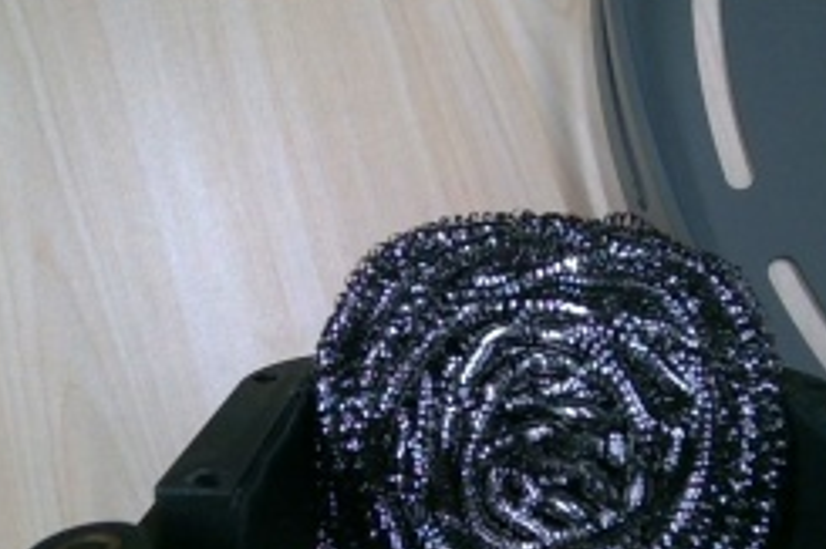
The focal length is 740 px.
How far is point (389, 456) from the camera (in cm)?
7.1
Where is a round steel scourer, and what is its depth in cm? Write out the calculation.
Location: (551, 399)
Edges: (321, 454), (783, 454)
Size in the image = 783 - 321 = 462 px
Physical size ≈ 4.6 cm
Depth = focal length × physical size / size in the image = 740 × 4.6 / 462 = 7.4 cm
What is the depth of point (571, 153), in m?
0.20
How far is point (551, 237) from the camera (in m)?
0.07
